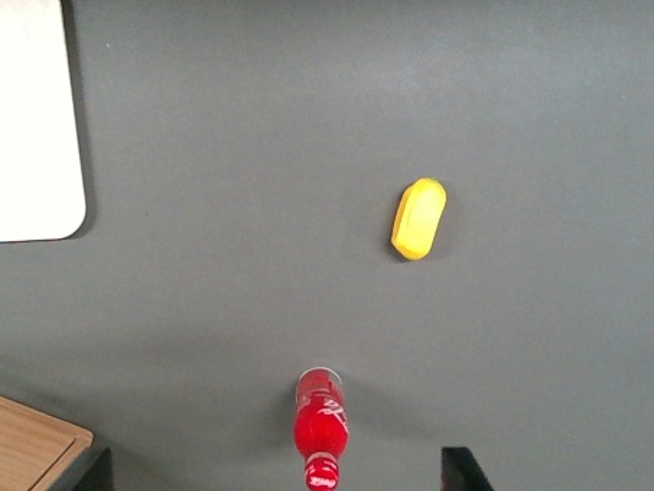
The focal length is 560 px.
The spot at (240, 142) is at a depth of 58.2 centimetres.
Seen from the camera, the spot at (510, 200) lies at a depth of 60.7 centimetres.
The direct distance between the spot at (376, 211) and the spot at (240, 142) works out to 16.1 centimetres.
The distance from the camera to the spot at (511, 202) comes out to 60.8 centimetres.
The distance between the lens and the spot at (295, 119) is 58.2 centimetres.
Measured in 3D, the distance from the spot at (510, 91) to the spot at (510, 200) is 11.2 centimetres.
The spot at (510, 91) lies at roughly 59.0 centimetres from the camera.
